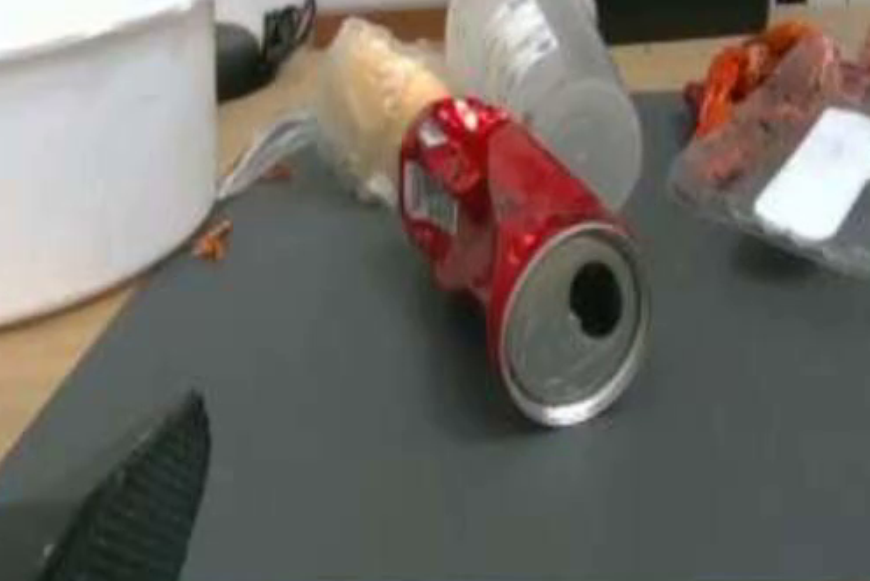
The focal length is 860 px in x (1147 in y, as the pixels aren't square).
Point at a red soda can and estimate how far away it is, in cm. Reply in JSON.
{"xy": [513, 232], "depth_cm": 26.2}
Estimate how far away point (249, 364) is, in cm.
32.4
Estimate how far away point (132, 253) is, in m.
0.384
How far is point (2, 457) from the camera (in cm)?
29.4
